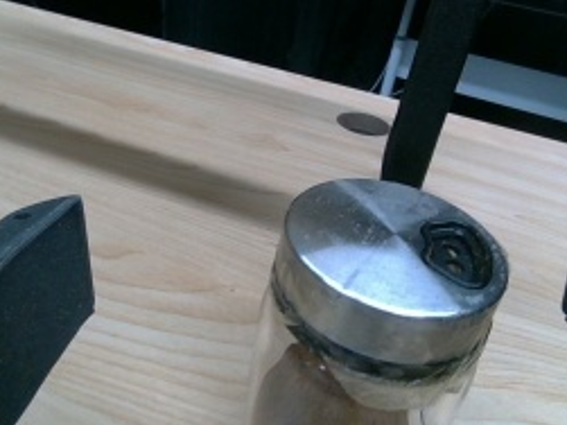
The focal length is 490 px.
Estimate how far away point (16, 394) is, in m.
0.069
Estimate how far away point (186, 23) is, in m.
1.515
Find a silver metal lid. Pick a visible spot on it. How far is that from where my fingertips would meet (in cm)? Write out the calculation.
Where the fingertips would meet: at (320, 207), depth: about 11.2 cm
Silver metal lid: at (389, 270), depth: about 10.9 cm
Ahead = object depth - fingertip depth = 10.9 - 11.2 = -0.3 cm
Right of the fingertips: about 1.5 cm
Down from the fingertips: about 1.4 cm
Straight-line distance = sqrt(ahead^2 + right^2 + down^2) = sqrt((-0.3)^2 + 1.5^2 + 1.4^2) = 2.1 cm
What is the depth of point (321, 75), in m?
2.160
